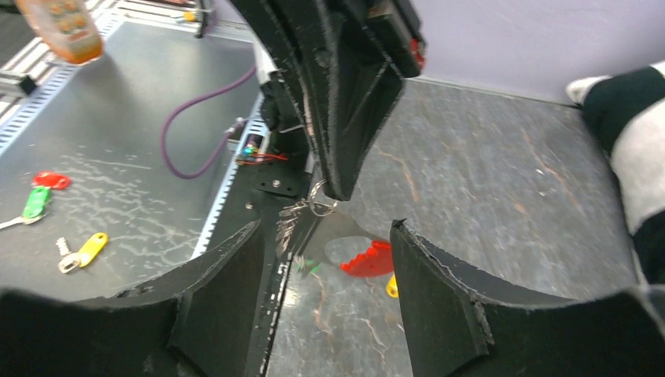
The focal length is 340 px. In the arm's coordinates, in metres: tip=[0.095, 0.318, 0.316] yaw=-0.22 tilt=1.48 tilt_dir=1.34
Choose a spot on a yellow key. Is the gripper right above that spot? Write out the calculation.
Yellow key: pixel (93, 245)
Spot straight below the gripper: (303, 347)
Gap right in the picture ≈ -0.280 m
Gap up in the picture ≈ 0.117 m
Picture right, in the arm's axes = (cos(yaw), sin(yaw)) = (cos(-0.22), sin(-0.22)) = (0.976, -0.218)
Picture up, in the arm's axes = (-sin(yaw), cos(yaw)) = (0.218, 0.976)
Move = gap right × picture right + gap up × picture up = -0.280 × (0.976, -0.218) + 0.117 × (0.218, 0.976) = (-0.248, 0.175) m
Goal = tip + move = (0.095, 0.318) + (-0.248, 0.175) = (-0.153, 0.493) m
Distance to move = √((-0.248)² + 0.175²) = 0.304 m
Lined up (within 0.02 m)? 0.304 ≥ 0.02, so no
